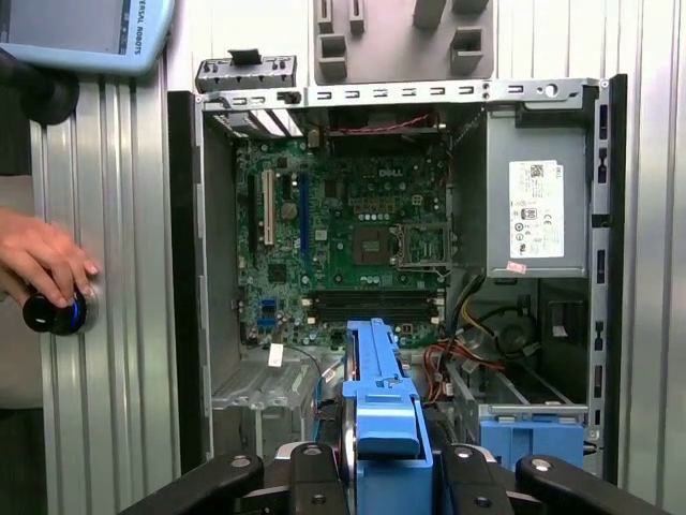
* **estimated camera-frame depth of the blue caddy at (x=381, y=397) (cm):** 13.6
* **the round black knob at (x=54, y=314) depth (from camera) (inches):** 19.2
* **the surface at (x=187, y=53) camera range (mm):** 510
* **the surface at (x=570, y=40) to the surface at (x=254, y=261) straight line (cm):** 44.2
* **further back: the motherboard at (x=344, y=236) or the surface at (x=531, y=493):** motherboard at (x=344, y=236)
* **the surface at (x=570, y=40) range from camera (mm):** 480
